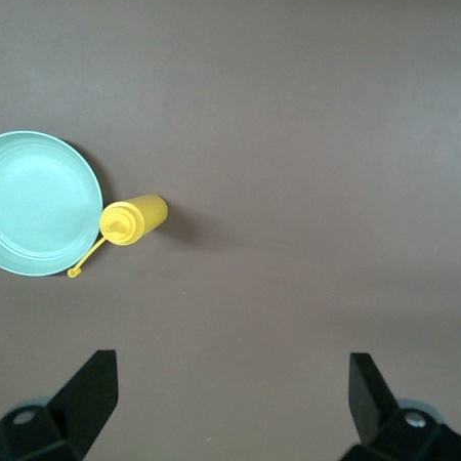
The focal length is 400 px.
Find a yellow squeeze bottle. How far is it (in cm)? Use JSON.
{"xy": [134, 218], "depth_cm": 42.3}
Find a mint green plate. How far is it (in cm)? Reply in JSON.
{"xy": [30, 203], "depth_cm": 55.2}
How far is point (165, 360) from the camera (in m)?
0.590
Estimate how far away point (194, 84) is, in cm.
53.5
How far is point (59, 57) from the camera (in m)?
0.531
